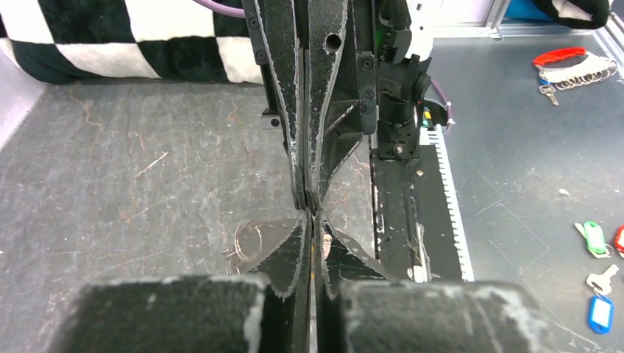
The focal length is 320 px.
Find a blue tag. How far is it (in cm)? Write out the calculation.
Location: (601, 307)
Edge pixels: (598, 333), (603, 296)
Size in the image = sqrt((603 - 598)**2 + (333 - 296)**2) = 37 px
Real size ~ 4.8 cm
Distance = focal length * real size / size in the image = 320 * 4.8 / 37 = 41.5 cm
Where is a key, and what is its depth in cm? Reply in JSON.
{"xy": [599, 281], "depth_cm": 41.7}
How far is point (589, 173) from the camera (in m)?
0.510
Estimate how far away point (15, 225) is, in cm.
51.2
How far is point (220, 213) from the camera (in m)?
0.506
